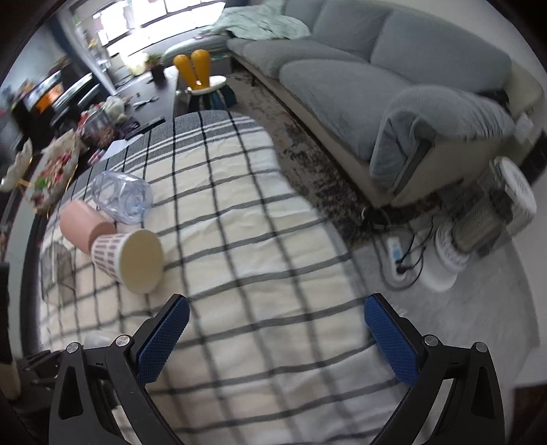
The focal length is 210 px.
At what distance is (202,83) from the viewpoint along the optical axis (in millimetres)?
962

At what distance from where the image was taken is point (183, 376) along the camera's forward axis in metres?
0.176

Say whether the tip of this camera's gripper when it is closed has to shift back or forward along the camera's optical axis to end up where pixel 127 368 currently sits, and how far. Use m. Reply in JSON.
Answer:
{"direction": "back", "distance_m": 0.083}

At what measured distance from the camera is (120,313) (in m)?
0.209

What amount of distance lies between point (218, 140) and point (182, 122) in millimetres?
138

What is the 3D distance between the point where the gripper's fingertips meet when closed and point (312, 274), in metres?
0.103

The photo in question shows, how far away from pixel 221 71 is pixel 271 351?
7.553 feet

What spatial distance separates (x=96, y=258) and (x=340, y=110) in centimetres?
69.8

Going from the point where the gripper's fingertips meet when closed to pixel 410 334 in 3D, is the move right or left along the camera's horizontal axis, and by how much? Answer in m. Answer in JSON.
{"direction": "right", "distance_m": 0.053}

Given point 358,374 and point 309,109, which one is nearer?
point 358,374

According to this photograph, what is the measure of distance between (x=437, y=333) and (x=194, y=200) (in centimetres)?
90.0

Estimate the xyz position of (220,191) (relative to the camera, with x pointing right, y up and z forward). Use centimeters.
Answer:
(-7.9, 6.2, 28.4)

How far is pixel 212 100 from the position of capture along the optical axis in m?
1.093

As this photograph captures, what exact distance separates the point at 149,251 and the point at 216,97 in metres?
1.266

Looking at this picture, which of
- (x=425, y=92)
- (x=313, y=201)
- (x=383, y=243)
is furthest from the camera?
(x=313, y=201)

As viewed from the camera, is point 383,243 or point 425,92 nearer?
point 425,92

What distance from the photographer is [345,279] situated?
0.722ft

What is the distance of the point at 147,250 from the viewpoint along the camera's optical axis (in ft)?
0.687

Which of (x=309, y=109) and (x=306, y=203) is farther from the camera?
(x=309, y=109)

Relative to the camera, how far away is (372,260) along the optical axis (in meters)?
0.723

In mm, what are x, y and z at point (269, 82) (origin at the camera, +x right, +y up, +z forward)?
(-45, 934, 1036)

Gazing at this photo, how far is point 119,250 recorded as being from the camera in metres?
0.173

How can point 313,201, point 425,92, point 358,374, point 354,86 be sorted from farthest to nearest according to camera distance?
point 313,201 > point 354,86 > point 425,92 > point 358,374

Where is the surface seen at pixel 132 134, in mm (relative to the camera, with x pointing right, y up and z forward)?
(-495, 349, 535)

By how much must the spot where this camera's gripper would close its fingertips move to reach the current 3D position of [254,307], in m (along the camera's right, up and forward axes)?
(-0.024, -0.038, 0.083)

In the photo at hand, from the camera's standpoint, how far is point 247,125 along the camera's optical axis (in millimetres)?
352

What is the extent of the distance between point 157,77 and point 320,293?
56.26 inches
